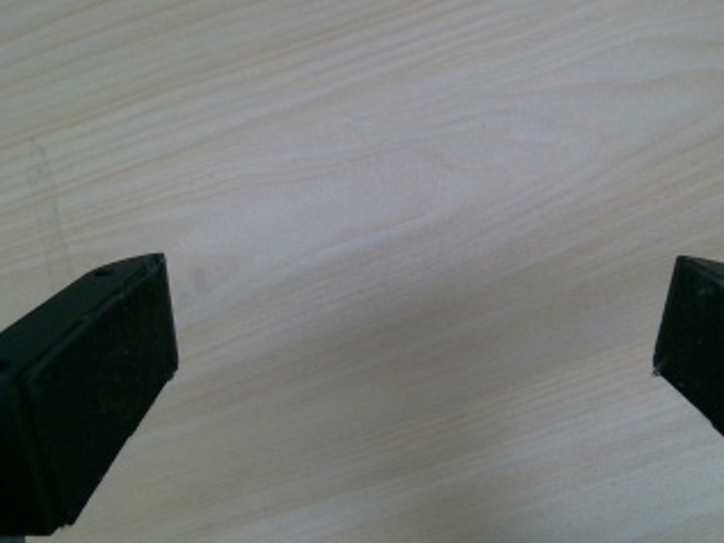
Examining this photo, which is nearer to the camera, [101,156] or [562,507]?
[562,507]

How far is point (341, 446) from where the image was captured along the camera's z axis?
16.7 centimetres

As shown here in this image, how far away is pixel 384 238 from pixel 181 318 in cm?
7.9

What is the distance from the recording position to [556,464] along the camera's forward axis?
15.8 cm

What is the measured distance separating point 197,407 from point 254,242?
6.1cm

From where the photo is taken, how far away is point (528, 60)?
18.5 centimetres

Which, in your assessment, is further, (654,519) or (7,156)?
(7,156)

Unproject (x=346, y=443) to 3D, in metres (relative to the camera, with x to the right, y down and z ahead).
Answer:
(-0.005, 0.058, 0.167)

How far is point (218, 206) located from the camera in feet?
0.619

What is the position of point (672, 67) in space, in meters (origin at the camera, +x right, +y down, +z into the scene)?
(0.115, -0.076, 0.178)

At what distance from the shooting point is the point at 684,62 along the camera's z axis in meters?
0.178

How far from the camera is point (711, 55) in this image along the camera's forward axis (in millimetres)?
177

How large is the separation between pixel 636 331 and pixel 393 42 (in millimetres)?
139

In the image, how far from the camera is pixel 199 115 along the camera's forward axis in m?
0.197

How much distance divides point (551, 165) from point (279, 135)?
0.102 metres

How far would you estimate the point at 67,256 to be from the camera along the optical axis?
191 millimetres

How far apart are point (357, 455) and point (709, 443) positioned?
4.49 inches

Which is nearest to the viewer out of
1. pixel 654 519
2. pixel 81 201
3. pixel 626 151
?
pixel 654 519

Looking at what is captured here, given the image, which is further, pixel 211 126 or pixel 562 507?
pixel 211 126

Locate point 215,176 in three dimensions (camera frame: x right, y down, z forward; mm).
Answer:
(-55, -36, 191)

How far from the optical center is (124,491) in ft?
0.567

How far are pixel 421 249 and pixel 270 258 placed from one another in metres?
0.055

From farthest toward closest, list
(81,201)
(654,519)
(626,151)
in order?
1. (81,201)
2. (626,151)
3. (654,519)
